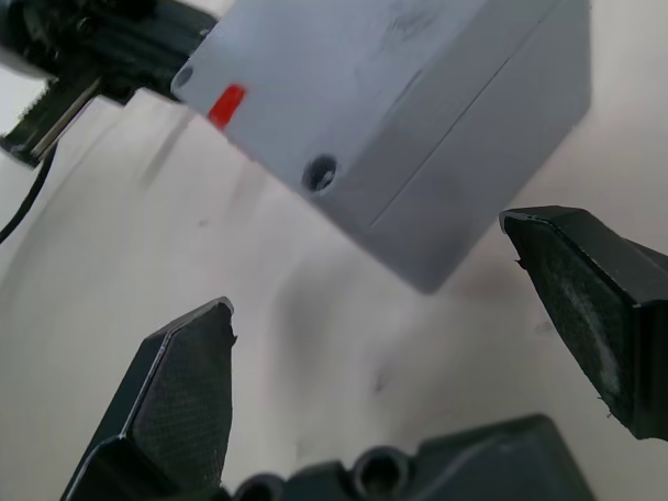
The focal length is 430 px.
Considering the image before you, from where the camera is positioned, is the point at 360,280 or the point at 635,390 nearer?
the point at 635,390

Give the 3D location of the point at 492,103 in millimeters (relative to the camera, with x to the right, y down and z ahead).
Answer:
(33, -31, 90)

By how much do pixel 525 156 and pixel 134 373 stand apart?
0.334 ft

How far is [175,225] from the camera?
171mm

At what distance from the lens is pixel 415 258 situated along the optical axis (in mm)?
103

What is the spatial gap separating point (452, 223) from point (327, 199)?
40 millimetres

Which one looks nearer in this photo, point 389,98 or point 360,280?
point 389,98

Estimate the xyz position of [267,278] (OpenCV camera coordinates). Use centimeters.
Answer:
(-2.2, 0.9, 14.1)

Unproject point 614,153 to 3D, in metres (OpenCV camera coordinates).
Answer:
(0.075, -0.026, 0.115)

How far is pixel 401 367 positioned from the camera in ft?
0.36

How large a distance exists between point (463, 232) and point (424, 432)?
0.163ft

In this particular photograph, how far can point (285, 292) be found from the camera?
13.5 centimetres

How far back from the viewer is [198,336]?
0.288 feet

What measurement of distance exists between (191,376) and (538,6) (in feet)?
0.32

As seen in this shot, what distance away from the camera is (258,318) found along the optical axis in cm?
13.4

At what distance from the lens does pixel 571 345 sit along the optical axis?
8.1cm

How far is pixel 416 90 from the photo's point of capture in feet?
0.25

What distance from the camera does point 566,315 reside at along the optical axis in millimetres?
81

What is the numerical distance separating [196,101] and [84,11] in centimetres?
8.0

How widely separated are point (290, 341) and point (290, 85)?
2.82 inches

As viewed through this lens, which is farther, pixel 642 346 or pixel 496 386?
pixel 496 386

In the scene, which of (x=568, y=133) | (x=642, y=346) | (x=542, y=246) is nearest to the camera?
(x=642, y=346)

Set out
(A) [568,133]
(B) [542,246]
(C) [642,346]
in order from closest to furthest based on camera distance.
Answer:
(C) [642,346], (B) [542,246], (A) [568,133]
